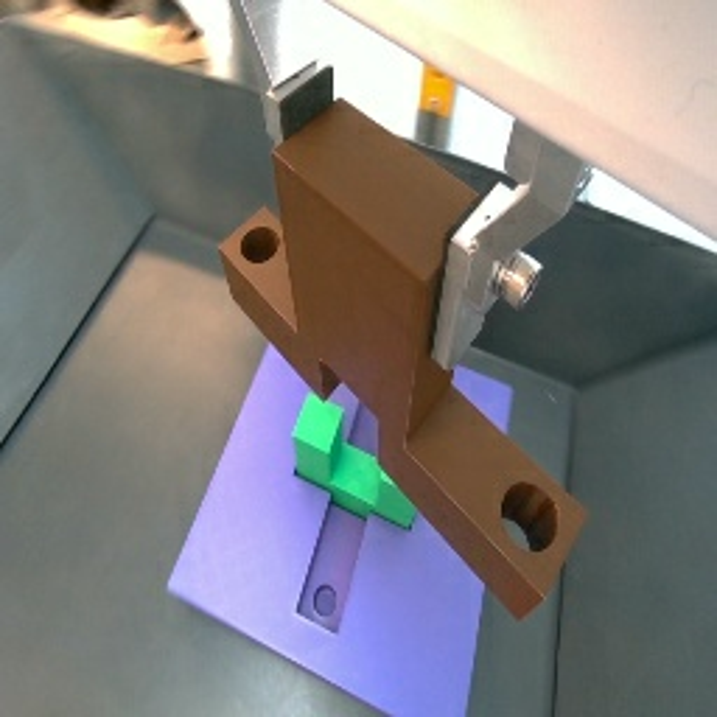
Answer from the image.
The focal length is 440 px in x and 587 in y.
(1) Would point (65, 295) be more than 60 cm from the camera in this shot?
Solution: no
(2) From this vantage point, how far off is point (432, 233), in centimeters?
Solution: approx. 11.3 cm
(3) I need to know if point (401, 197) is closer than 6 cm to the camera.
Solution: no
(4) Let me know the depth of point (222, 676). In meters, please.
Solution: approx. 0.354 m
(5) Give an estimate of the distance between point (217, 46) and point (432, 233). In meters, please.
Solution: approx. 0.440 m
